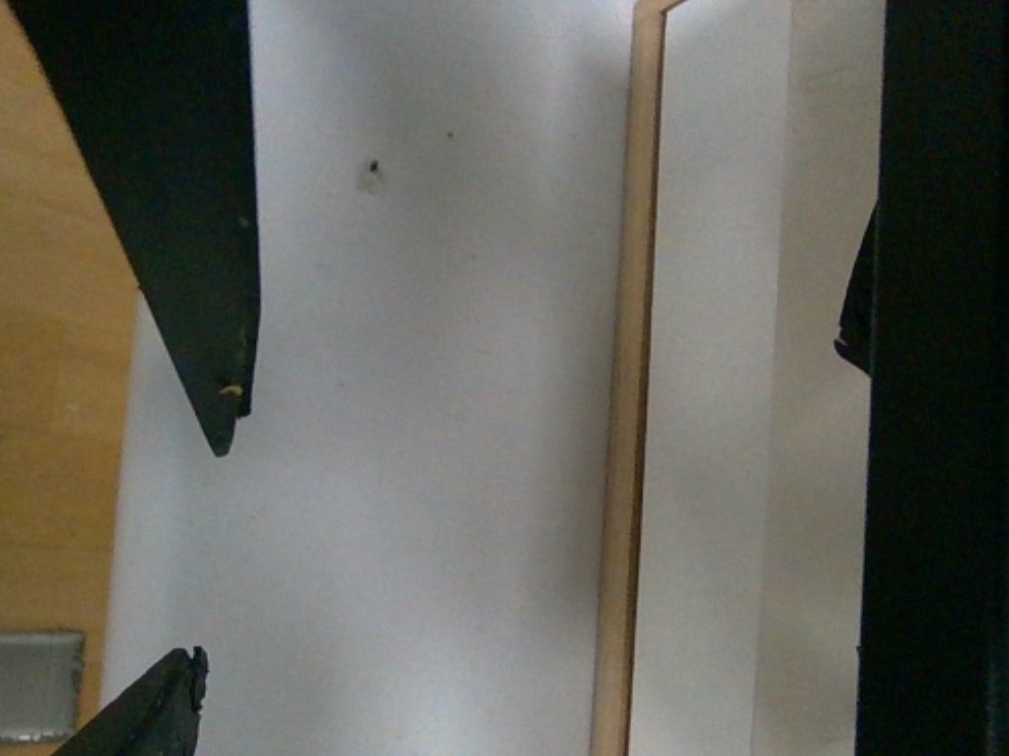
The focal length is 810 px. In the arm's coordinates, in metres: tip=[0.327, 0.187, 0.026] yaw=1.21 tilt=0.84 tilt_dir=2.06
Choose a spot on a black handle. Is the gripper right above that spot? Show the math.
Black handle: pixel (961, 584)
Going straight down, the gripper lands at: (152, 580)
Offset right in the image ≈ 0.021 m
Offset up in the image ≈ 0.010 m
Image right, in the arm's axes = (cos(yaw), sin(yaw)) = (cos(1.21), sin(1.21)) = (0.353, 0.936)
Image up, in the arm's axes = (-sin(yaw), cos(yaw)) = (-0.936, 0.353)
Move = offset right × image right + offset up × image up = 0.021 × (0.353, 0.936) + 0.010 × (-0.936, 0.353) = (-0.002, 0.023) m
Goal = tip + move = (0.327, 0.187) + (-0.002, 0.023) = (0.325, 0.210) m
Distance to move = √((-0.002)² + 0.023²) = 0.023 m
Lined up (within 0.02 m)? 0.023 ≥ 0.02, so no
